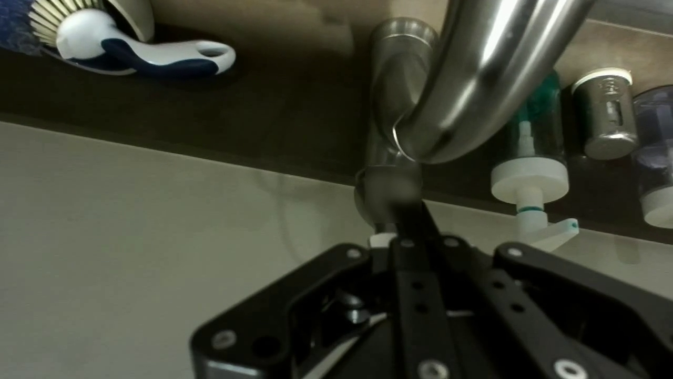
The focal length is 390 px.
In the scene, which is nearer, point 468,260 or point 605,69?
point 468,260

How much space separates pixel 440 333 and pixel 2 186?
445 mm

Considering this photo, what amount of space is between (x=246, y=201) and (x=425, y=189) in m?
0.18

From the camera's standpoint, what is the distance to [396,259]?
0.12 metres

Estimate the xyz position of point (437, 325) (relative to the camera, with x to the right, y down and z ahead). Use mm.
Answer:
(21, 29, 82)

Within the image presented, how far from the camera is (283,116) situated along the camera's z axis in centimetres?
39.8

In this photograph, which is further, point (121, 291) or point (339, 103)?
point (339, 103)

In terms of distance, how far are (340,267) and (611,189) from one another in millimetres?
381

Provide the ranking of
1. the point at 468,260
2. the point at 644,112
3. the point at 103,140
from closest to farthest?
the point at 468,260
the point at 644,112
the point at 103,140

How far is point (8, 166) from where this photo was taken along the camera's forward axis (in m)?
0.37

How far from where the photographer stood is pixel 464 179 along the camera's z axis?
390 millimetres

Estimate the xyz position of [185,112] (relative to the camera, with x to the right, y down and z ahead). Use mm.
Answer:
(-155, -79, 390)

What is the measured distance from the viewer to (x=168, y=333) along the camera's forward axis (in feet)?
1.09

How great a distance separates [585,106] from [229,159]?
13.16 inches

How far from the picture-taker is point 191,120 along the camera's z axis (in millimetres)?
388

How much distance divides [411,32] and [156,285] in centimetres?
31.2

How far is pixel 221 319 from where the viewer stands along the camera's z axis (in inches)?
3.64

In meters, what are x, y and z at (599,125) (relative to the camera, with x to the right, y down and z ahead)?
(0.219, -0.055, 0.325)

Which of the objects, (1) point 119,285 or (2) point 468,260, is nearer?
(2) point 468,260

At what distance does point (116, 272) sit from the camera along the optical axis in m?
0.35

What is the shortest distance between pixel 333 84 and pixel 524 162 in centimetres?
20.5

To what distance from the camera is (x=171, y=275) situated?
0.35 metres

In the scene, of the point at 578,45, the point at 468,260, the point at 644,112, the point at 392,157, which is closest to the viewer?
the point at 468,260
